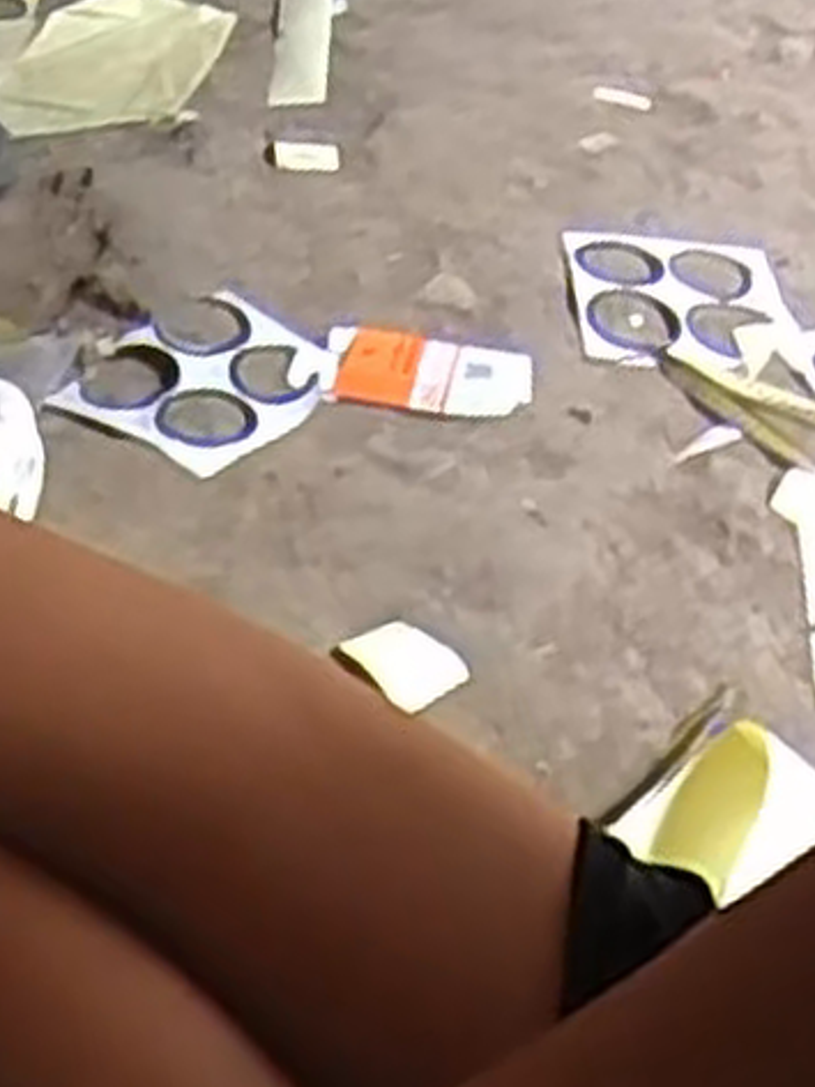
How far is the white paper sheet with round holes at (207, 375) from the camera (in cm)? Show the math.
Endpoints: (45, 403), (335, 358)
Physical size ≈ 17.0 cm
Apparent size = √((335 − 45)² + (403 − 358)²) = 293 px
Focal length ≈ 1730 px
Distance from the camera = focal length × physical size ÷ apparent size = 1730 × 17.0 ÷ 293 = 100.4 cm
